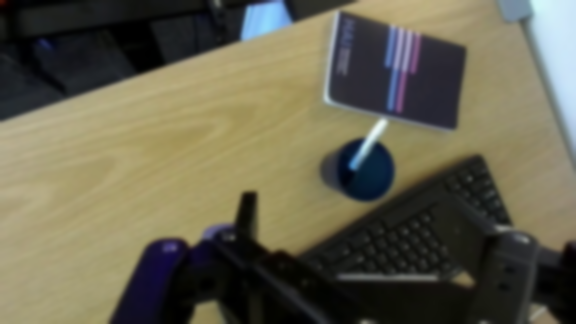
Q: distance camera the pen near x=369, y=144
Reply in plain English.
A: The distance between the camera and the pen near x=369, y=144 comes out to 37 cm.
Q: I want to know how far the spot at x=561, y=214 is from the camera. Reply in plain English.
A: The spot at x=561, y=214 has a depth from the camera of 56 cm.
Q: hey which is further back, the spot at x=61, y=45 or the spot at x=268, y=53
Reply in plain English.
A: From the camera's viewpoint, the farther of the spot at x=61, y=45 and the spot at x=268, y=53 is the spot at x=61, y=45.
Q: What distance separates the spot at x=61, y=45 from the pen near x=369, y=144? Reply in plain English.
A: Measured in 3D, the distance from the spot at x=61, y=45 to the pen near x=369, y=144 is 126 cm.
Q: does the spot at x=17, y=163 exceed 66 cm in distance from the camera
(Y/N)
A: N
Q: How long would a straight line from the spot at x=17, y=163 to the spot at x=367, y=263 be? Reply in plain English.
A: Going straight from the spot at x=17, y=163 to the spot at x=367, y=263 covers 45 cm.
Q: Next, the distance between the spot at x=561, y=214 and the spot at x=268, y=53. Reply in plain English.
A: Going straight from the spot at x=561, y=214 to the spot at x=268, y=53 covers 56 cm.
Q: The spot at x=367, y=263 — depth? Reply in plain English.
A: In camera coordinates, the spot at x=367, y=263 has a depth of 46 cm.
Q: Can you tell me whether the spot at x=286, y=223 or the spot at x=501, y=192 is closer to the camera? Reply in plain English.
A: Measured from the camera, the closer of the spot at x=286, y=223 and the spot at x=501, y=192 is the spot at x=286, y=223.
